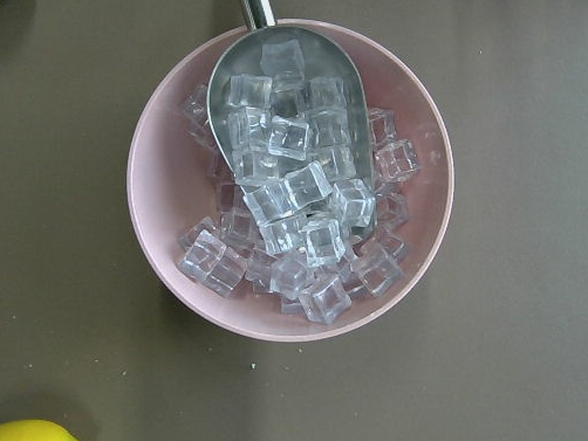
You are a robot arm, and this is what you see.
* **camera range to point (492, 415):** 0.402 metres
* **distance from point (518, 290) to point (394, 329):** 0.098 metres
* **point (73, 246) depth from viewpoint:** 0.426 metres
